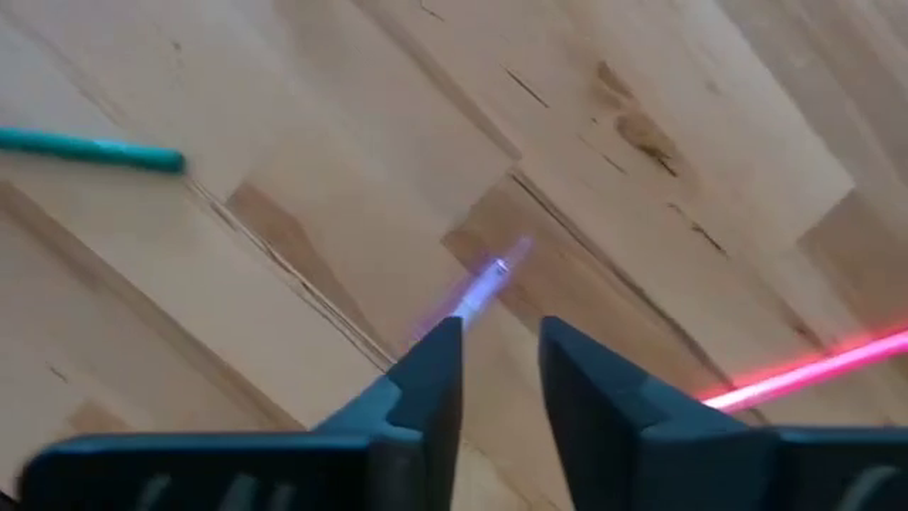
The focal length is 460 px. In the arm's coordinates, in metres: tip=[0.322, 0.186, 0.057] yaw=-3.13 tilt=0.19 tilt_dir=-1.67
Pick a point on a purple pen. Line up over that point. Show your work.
Purple pen: at (483, 288)
Going straight down, the gripper lands at: (487, 276)
Offset right in the picture: about -0.002 m
Offset up in the picture: about -0.005 m
Picture right, in the arm's axes = (cos(yaw), sin(yaw)) = (cos(-3.13), sin(-3.13)) = (-1.000, -0.012)
Picture up, in the arm's axes = (-sin(yaw), cos(yaw)) = (0.012, -1.000)
Move = offset right * picture right + offset up * picture up = -0.002 * (-1.000, -0.012) + (-0.005) * (0.012, -1.000) = (0.002, 0.005) m
Goal = tip + move = (0.322, 0.186) + (0.002, 0.005) = (0.324, 0.191) m
Length of the move = sqrt(0.002^2 + 0.005^2) = 0.005 m
Lined up to begin with (within 0.02 m)? 0.005 < 0.02, so yes
